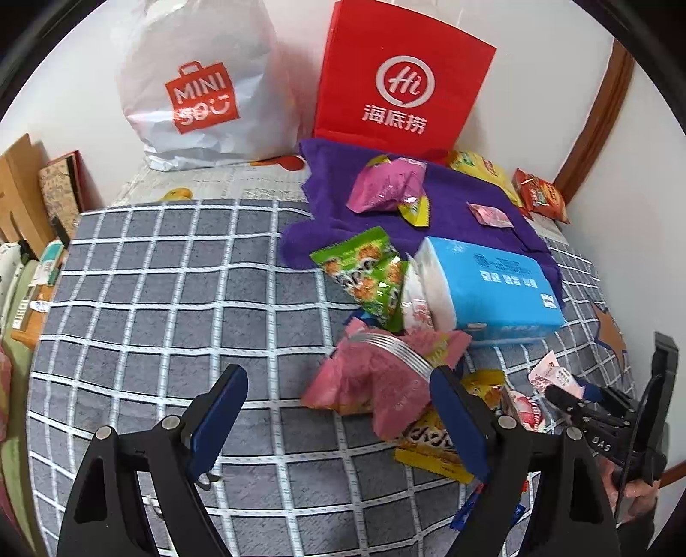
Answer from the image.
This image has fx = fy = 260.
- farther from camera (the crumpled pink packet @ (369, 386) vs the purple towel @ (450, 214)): The purple towel
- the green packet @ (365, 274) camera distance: 7.9in
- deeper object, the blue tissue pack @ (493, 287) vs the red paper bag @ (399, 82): The red paper bag
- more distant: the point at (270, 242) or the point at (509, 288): The point at (270, 242)
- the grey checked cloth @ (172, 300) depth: 7.5in
